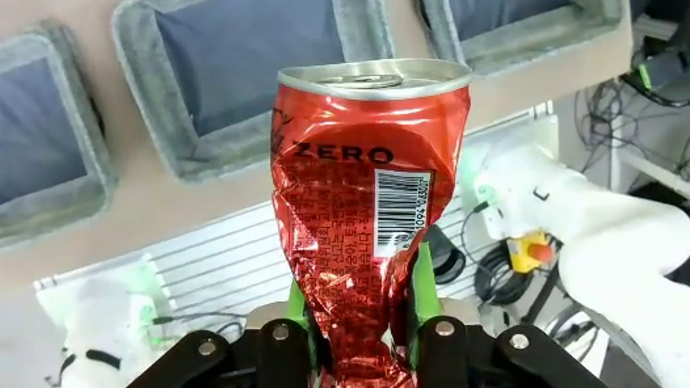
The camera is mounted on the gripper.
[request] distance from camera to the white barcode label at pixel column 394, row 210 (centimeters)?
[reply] ~11.4 cm.
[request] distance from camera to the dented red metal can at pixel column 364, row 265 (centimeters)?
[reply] ~11.7 cm.
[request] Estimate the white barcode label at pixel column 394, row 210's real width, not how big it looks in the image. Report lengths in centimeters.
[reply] ~1.3 cm.
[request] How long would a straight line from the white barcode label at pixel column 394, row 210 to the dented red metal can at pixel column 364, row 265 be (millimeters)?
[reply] ~16 mm.
